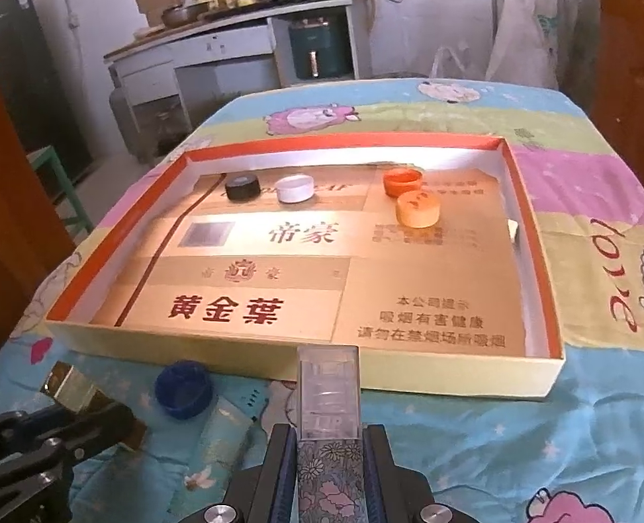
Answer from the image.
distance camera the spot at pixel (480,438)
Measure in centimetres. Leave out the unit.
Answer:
15.7
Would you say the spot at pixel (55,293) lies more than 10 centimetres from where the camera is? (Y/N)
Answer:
Y
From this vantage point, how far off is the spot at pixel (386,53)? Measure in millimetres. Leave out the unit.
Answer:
1844
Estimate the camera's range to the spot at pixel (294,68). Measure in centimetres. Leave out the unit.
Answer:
169.5
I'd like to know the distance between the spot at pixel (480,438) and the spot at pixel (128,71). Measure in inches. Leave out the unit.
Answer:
84.0
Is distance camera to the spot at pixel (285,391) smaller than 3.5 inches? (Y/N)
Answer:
N
